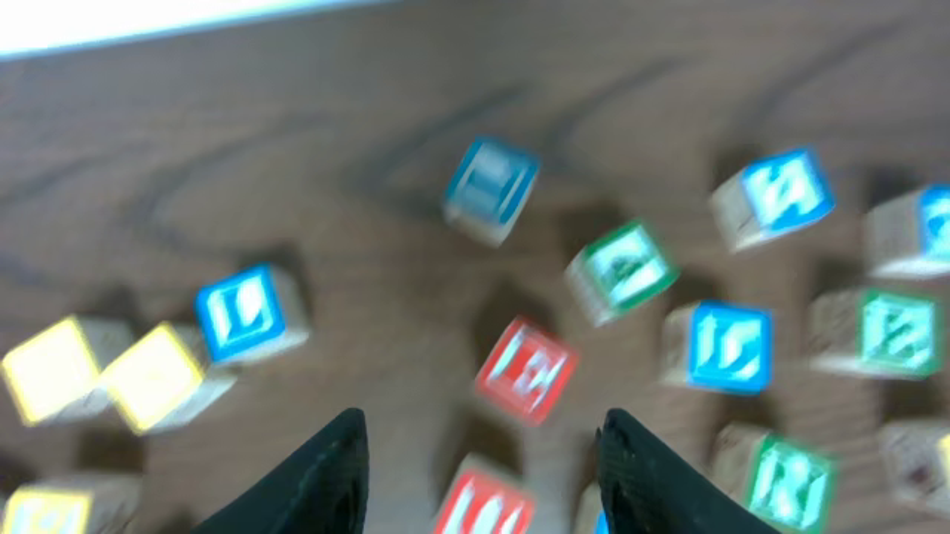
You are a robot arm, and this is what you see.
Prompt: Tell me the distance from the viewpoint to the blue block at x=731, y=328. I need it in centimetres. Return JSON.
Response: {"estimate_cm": 19.2}

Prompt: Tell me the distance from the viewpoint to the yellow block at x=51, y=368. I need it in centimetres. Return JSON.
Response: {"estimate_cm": 18.8}

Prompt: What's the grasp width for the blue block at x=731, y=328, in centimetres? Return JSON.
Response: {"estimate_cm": 3.2}

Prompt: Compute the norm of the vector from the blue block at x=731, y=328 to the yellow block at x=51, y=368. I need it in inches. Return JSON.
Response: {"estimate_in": 10.6}

